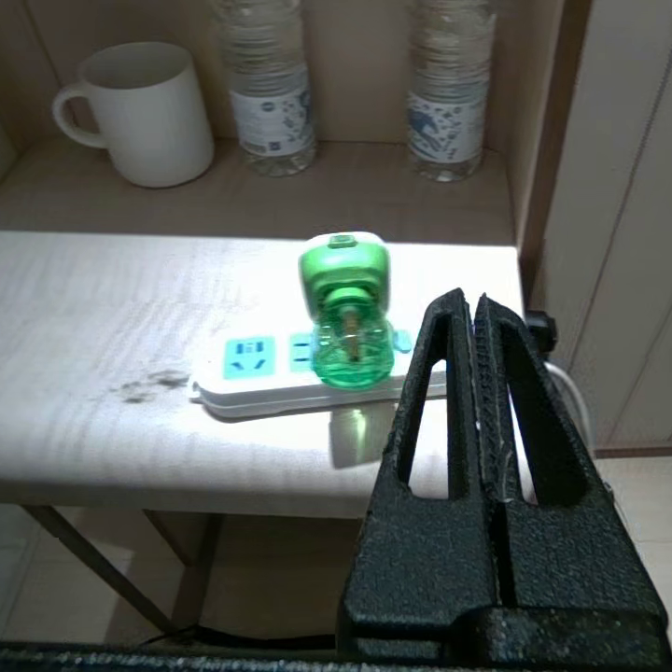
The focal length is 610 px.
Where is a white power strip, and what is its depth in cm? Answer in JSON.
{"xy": [257, 381], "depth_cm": 37.3}
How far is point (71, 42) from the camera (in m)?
0.529
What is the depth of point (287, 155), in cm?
54.2
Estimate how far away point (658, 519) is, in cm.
114.7
